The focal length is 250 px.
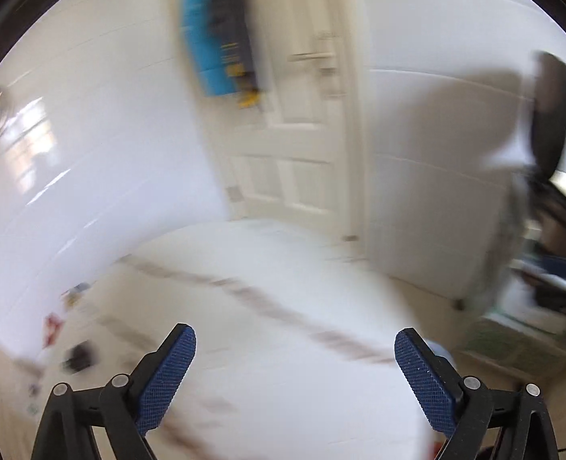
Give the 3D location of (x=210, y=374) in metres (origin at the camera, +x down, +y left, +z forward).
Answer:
(0.132, 0.071, 0.205)

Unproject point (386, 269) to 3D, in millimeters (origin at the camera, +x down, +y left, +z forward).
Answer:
(167, -455, 1058)

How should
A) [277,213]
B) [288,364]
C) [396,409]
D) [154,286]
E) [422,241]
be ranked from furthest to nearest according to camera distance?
1. [277,213]
2. [422,241]
3. [154,286]
4. [288,364]
5. [396,409]

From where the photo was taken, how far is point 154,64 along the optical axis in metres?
1.01

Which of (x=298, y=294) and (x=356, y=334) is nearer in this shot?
(x=356, y=334)

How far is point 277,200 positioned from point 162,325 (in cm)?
104.7

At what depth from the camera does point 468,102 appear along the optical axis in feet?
1.58

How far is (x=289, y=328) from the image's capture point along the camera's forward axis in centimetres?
23.1

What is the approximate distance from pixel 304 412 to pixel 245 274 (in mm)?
176

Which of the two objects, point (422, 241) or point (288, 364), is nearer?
point (288, 364)

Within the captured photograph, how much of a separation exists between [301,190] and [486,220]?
76.0cm

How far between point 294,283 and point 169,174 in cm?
126.3

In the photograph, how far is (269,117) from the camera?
97.7 centimetres

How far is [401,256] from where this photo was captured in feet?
3.15

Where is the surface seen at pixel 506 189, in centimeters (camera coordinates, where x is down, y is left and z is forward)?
(-14.2, -64.2, 52.6)

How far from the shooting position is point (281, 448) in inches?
5.62

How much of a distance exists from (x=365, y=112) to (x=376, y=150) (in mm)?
136

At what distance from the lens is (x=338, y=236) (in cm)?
113.7

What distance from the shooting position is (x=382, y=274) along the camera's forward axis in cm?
108.8

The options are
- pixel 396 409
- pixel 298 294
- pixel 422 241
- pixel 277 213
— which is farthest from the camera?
pixel 277 213

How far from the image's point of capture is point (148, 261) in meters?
0.37

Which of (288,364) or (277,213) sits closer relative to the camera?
(288,364)

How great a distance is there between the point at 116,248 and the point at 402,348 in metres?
1.38
